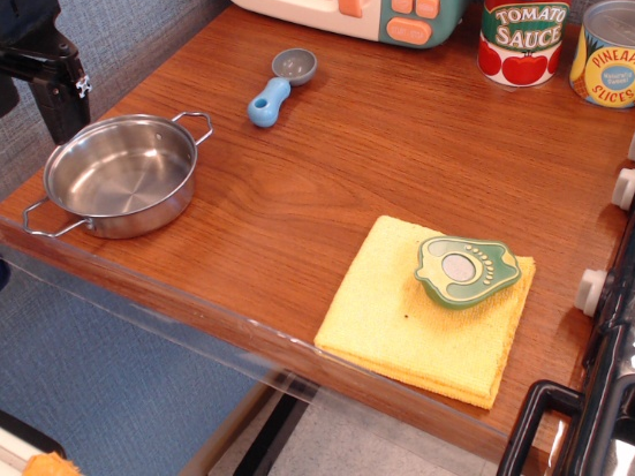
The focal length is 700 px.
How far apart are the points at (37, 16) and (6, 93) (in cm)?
7.2
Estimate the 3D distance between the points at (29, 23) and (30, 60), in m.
0.023
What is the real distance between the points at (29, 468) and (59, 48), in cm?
22.6
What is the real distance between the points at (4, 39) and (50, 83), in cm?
3.3
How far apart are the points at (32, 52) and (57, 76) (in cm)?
1.8
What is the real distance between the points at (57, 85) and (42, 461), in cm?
21.6
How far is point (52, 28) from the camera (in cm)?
40.1
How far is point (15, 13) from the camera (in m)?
0.386
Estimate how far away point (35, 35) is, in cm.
39.6
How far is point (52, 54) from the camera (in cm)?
38.3
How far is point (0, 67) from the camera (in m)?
0.412
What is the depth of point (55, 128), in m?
0.416
